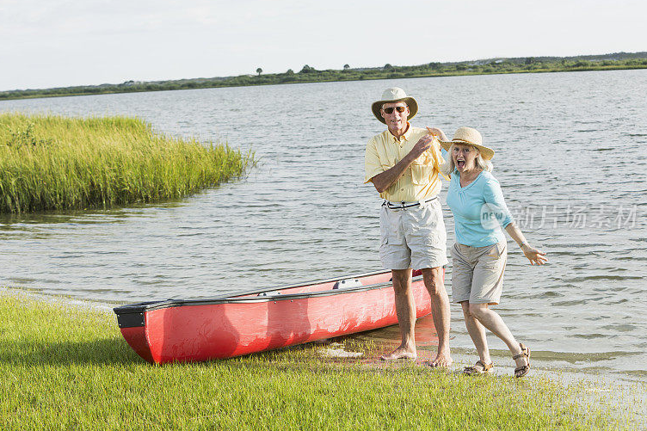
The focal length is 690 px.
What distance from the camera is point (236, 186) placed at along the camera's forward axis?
2305 centimetres

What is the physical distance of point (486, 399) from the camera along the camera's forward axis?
17.6 ft

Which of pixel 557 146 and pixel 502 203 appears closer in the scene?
pixel 502 203

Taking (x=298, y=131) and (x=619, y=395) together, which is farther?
(x=298, y=131)

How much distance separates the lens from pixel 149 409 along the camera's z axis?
205 inches

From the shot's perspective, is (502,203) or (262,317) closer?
(502,203)

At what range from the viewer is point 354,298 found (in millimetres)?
7903

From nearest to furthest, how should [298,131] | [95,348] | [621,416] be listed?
[621,416], [95,348], [298,131]

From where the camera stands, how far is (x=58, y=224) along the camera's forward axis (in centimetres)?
1713

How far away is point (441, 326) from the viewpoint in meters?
6.47

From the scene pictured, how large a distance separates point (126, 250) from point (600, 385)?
33.7ft

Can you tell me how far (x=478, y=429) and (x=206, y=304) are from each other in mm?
2930

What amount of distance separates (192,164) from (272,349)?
1496 centimetres

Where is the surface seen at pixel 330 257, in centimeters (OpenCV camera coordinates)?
(14, 79, 1301)

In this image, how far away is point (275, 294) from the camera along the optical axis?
25.0ft

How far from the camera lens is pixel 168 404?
17.5 ft

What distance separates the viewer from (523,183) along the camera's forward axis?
20129 mm

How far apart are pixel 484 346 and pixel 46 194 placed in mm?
15270

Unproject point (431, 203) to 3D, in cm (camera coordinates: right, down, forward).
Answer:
(99, -11, 634)

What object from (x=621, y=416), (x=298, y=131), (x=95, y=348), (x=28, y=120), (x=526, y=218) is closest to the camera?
(x=621, y=416)

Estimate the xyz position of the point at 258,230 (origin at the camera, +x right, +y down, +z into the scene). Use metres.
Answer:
(-1.50, 0.36, 15.97)

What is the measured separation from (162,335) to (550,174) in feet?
57.3

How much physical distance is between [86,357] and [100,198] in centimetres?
1326
